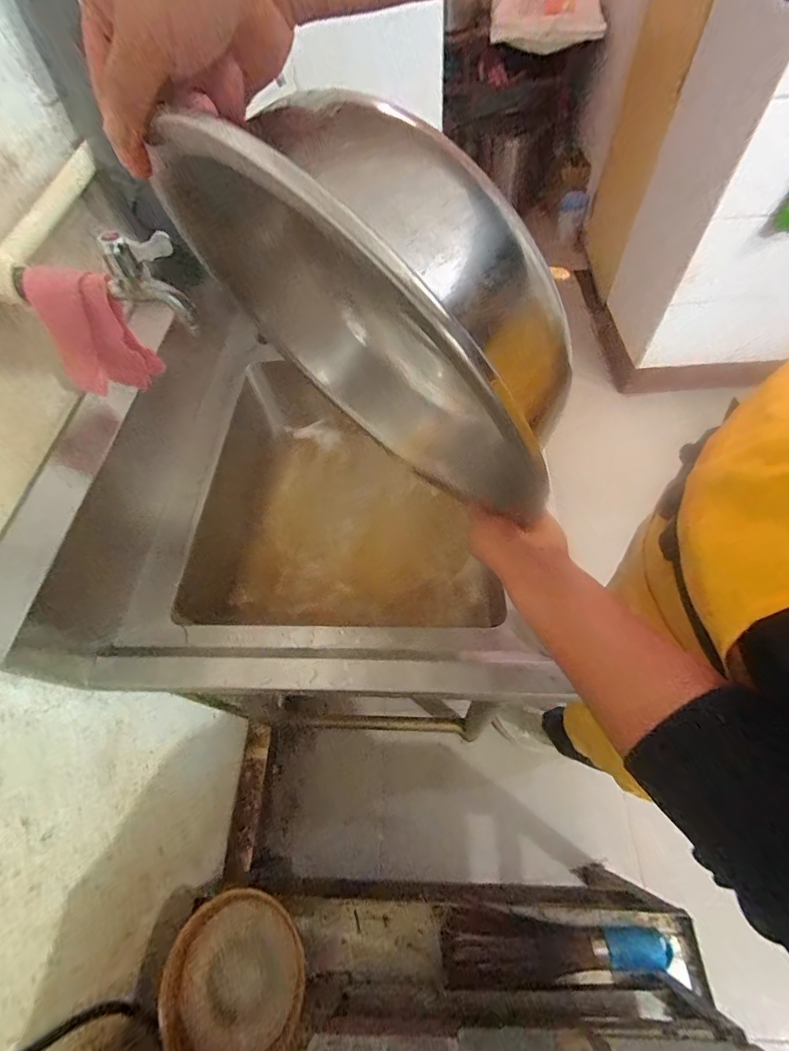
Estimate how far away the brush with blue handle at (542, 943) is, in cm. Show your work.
Opposite edges: (440, 946), (673, 948)
Actual span ≈ 33.8 cm
Apparent span = √((673 - 440)² + (948 - 946)²) = 233 px
Focal length ≈ 420 px
Distance from the camera = focal length × actual span / apparent span = 420 × 33.8 / 233 = 60.9 cm
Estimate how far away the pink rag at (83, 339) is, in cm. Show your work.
Opposite edges: (47, 266), (129, 387)
Actual span ≈ 15.3 cm
Apparent span = √((129 - 47)² + (387 - 266)²) = 146 px
Distance from the camera = focal length × actual span / apparent span = 420 × 15.3 / 146 = 44.0 cm
